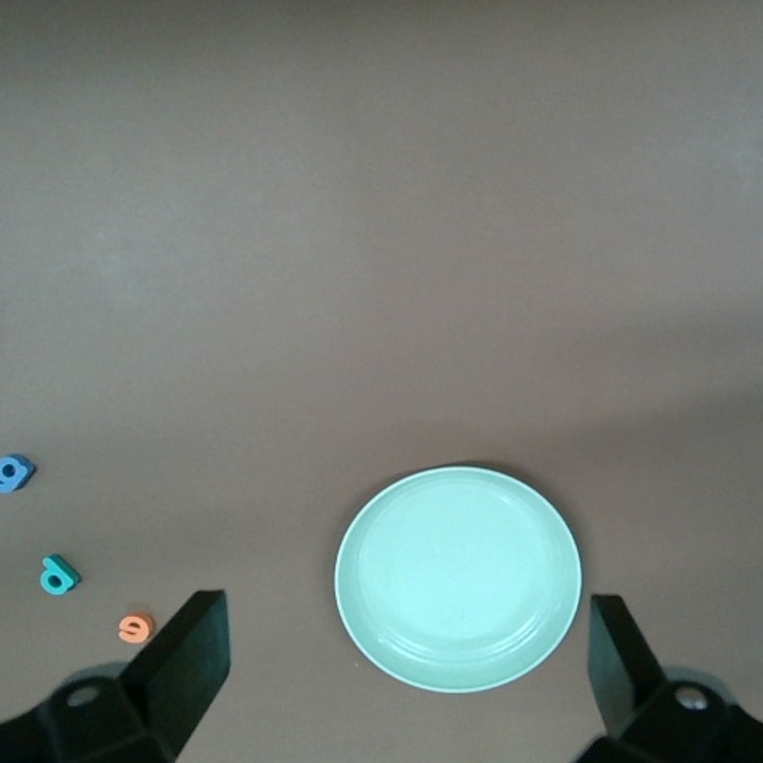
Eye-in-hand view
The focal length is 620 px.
1. Please report the distance between the lens and the blue plate.
about 51.5cm
2. Teleop here, how wide is the blue plate so I can set the jaws?
about 19.8cm
